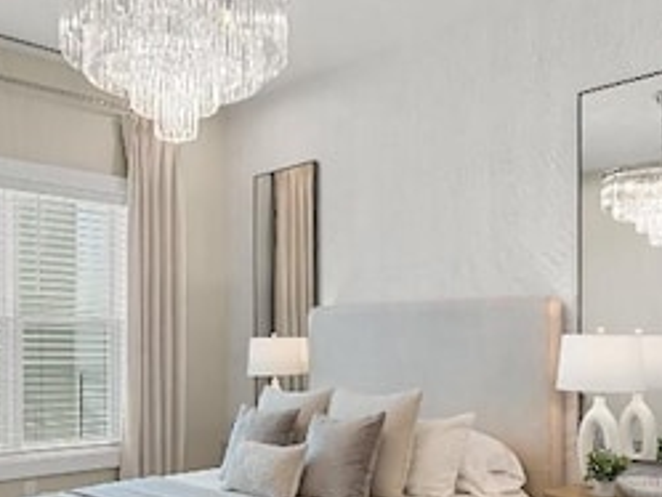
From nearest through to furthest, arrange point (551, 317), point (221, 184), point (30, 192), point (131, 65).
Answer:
point (131, 65), point (551, 317), point (30, 192), point (221, 184)

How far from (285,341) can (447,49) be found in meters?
1.98

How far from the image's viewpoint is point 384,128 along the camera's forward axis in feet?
16.1

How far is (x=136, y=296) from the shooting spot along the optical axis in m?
5.03

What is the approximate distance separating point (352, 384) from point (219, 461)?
1519mm

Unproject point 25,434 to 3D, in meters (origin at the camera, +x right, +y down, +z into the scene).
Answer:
(-1.93, 1.17, 4.61)

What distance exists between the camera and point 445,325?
4254 mm

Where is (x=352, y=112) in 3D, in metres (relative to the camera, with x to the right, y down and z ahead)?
(0.11, -0.83, 5.09)

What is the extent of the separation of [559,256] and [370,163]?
1421 mm

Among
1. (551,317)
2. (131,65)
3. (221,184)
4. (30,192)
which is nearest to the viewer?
(131,65)

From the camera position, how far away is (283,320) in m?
5.32

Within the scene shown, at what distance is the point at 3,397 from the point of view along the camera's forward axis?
4.53 metres

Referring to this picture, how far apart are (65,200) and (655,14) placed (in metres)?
3.45

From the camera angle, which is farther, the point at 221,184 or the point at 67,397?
the point at 221,184

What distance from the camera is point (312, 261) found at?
5.21 metres

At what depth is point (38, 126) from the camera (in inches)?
190

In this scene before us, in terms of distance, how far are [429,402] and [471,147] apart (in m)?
1.43

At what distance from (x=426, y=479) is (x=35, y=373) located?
261cm

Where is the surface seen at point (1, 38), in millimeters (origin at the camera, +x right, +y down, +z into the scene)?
(-1954, -1213, 4606)

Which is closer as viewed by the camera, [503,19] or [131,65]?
[131,65]

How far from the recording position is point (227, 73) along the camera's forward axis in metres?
2.85

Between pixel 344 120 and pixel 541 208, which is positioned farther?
pixel 344 120

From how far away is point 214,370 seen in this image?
568 centimetres
